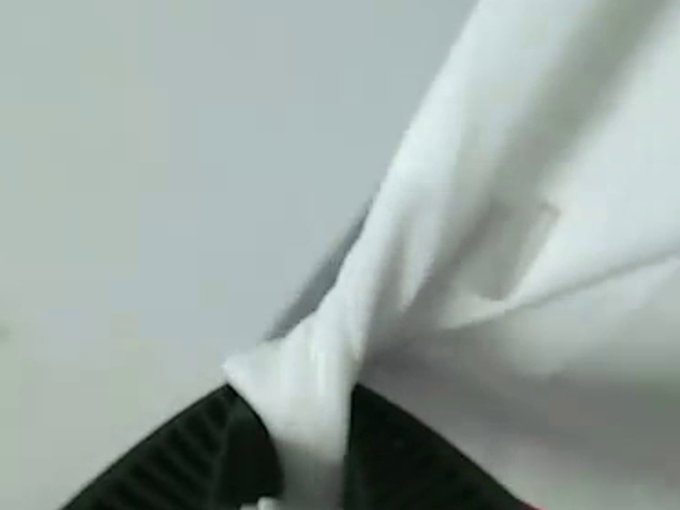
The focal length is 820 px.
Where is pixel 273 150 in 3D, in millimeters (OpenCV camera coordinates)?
(-44, -69, 542)

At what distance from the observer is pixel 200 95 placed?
20.22 inches

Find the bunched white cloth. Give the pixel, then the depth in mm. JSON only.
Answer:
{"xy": [298, 425], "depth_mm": 122}

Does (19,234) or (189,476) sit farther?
(19,234)

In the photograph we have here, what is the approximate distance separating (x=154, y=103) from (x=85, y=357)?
205 millimetres

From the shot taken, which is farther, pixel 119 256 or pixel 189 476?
pixel 119 256

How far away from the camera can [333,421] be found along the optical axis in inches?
4.77

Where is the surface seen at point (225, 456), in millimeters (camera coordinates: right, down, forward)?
(-15, 26, 109)

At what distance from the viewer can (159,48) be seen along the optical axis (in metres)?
0.494

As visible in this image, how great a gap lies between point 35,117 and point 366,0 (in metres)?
0.213

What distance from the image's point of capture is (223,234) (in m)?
0.568

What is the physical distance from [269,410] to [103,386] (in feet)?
1.748

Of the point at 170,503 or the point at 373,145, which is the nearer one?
the point at 170,503

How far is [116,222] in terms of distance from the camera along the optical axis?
549 mm

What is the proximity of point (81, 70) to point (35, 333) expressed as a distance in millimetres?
199

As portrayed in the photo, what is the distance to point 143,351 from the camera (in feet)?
2.000

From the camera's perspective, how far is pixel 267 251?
0.582 metres

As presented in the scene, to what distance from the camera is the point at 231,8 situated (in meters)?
0.487
